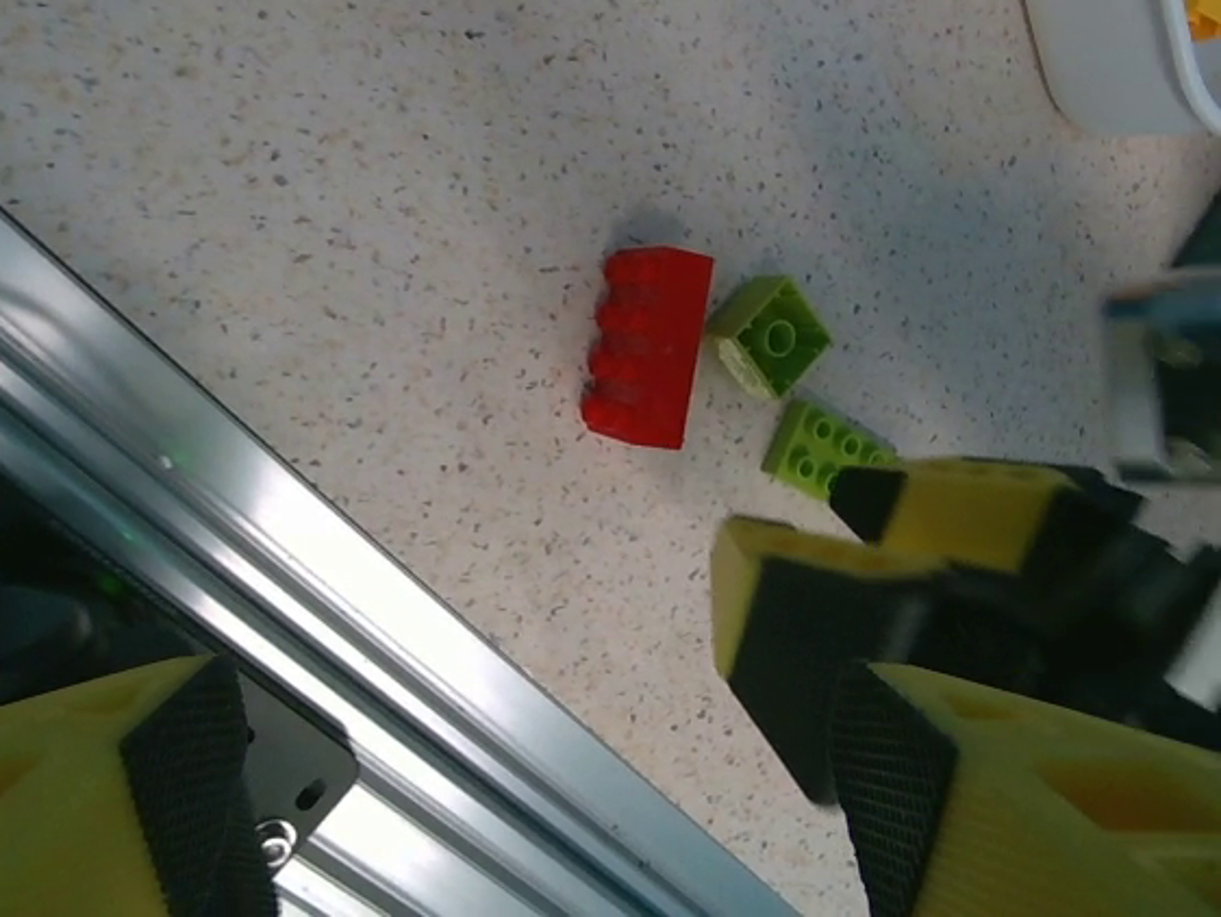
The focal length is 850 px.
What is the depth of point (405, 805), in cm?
28.7
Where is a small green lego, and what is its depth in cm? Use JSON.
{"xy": [770, 335], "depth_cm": 30.5}
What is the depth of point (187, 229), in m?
0.239
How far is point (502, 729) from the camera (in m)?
0.298
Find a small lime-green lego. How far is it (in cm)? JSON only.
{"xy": [817, 444], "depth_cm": 32.4}
